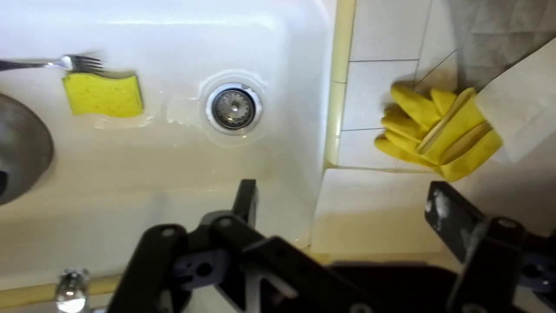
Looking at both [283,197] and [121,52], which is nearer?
[121,52]

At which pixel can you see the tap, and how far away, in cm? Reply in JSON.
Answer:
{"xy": [71, 291], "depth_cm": 31.3}

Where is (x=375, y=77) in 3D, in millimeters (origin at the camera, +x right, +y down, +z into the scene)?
(141, -119, 474)

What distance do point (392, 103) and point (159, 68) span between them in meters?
0.409

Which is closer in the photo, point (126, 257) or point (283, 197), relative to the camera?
point (126, 257)

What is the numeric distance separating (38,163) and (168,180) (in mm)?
227

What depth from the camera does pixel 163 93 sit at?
0.600 meters

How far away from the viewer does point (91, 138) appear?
24.21 inches

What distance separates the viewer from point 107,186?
0.665 meters

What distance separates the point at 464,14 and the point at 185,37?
43.4 cm

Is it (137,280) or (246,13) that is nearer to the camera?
(137,280)

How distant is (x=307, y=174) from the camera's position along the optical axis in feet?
1.999

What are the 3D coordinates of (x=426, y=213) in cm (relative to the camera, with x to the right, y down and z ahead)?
(7.5, 2.8, 16.4)

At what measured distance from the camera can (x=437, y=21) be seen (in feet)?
1.473

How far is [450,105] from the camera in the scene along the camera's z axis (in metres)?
0.468

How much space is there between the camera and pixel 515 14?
0.424 m

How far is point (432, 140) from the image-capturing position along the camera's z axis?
49.0 centimetres

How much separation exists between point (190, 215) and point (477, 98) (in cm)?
56.4
